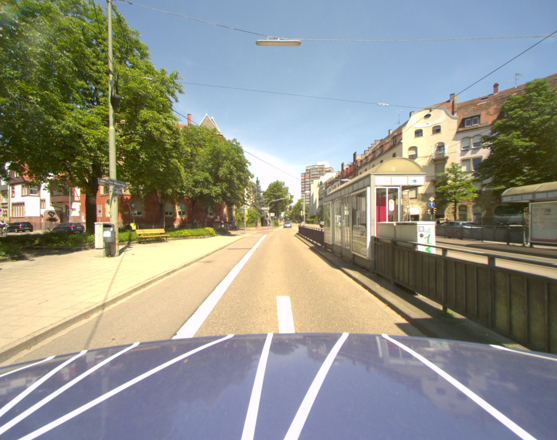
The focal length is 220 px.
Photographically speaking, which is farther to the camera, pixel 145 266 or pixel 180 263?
pixel 180 263

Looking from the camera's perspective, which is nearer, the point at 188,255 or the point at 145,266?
the point at 145,266

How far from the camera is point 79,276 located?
6040mm

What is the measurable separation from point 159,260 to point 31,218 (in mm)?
51013

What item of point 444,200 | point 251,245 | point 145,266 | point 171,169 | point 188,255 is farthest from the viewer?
point 444,200

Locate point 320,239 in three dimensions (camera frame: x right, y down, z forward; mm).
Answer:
(2253, 1066, 12028)

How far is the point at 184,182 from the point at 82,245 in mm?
8388

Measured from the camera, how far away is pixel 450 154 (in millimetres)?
36345

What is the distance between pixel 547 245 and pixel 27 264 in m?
20.6

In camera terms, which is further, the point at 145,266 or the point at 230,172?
the point at 230,172

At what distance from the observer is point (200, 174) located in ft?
79.2

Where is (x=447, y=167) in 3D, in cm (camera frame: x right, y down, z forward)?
(2689, -831, 3657)

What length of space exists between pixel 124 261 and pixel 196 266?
110 inches

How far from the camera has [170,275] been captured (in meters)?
6.65

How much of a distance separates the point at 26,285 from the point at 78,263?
2937mm

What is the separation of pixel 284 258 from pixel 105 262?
6.92 meters

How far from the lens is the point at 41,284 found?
205 inches

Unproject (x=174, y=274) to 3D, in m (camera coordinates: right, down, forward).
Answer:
(-3.23, 1.70, 6.78)

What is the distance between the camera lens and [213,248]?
12784mm

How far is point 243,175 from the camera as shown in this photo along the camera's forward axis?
22.9 metres

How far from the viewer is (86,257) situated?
8.79m

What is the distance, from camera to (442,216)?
37152 mm

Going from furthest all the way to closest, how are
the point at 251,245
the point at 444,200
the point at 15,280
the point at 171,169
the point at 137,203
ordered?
the point at 444,200, the point at 137,203, the point at 171,169, the point at 251,245, the point at 15,280
